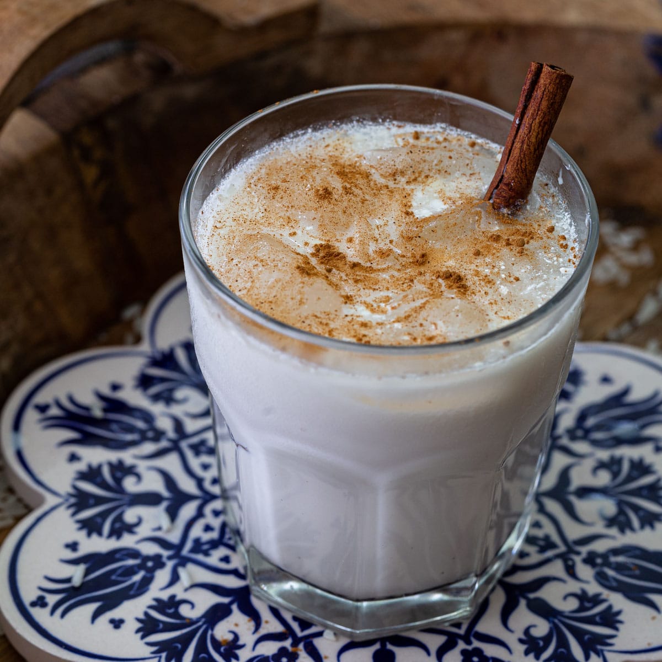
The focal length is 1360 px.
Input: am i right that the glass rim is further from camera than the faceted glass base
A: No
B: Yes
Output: A
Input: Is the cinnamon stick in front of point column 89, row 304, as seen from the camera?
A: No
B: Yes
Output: B
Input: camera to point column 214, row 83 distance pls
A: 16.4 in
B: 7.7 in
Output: A
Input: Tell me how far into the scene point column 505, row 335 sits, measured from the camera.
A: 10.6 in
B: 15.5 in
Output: A
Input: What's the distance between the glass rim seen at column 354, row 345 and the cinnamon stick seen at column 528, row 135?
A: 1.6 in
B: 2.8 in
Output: B
